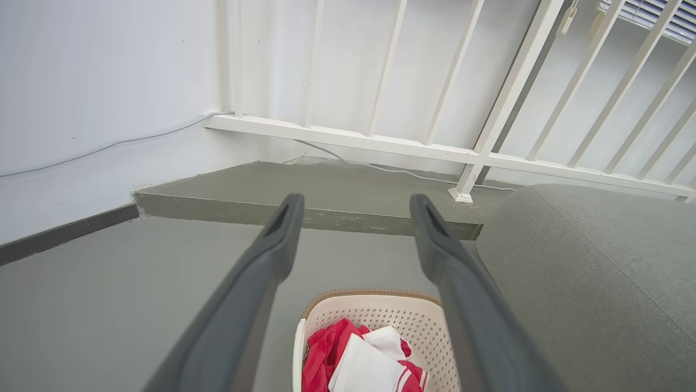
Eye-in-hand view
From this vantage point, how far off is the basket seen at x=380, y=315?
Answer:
503 millimetres
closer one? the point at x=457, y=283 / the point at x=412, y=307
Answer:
The point at x=457, y=283
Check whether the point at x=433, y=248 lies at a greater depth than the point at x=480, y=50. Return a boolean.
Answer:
False
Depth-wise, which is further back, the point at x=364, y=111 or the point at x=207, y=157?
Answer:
The point at x=364, y=111
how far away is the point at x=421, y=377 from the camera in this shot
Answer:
457 millimetres
